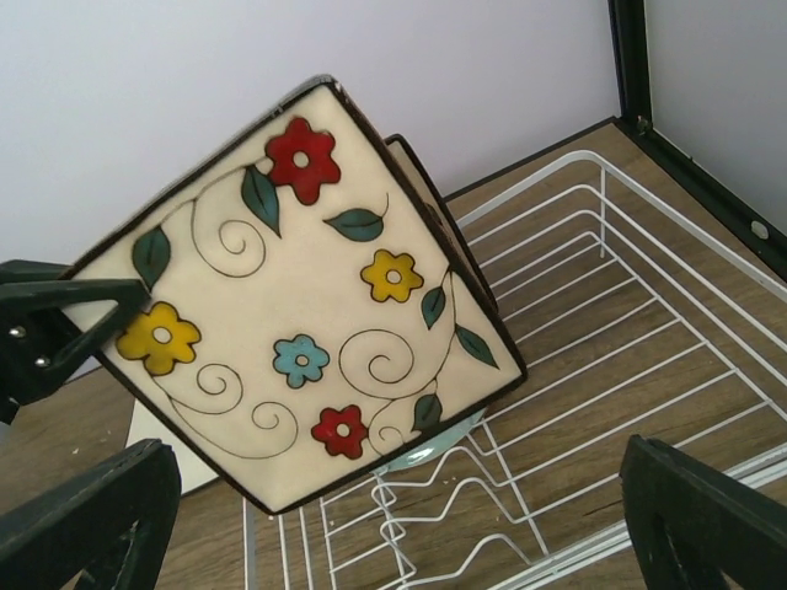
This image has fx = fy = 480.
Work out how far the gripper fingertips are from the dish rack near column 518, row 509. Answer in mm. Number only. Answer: 343
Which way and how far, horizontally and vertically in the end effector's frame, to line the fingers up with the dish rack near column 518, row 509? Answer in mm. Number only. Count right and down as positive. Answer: 100, 253
